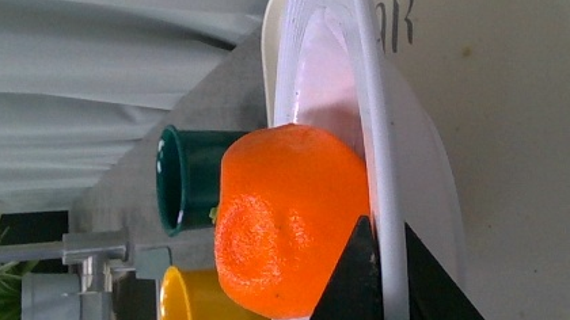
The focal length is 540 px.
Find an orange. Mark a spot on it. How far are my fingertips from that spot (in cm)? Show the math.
Where the fingertips would meet: pixel (363, 230), depth ≈ 10.0 cm
Orange: pixel (295, 185), depth ≈ 15.5 cm
Ahead = object depth - fingertip depth = 15.5 - 10.0 = 5.5 cm
Right of the fingertips ≈ -1.5 cm
Down from the fingertips ≈ -0.1 cm
Distance = √(ahead² + right² + down²) = √(5.5² + (-1.5)² + (-0.1)²) = 5.7 cm
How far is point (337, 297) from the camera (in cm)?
7.6
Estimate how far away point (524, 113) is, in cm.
18.4
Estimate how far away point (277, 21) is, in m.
0.37
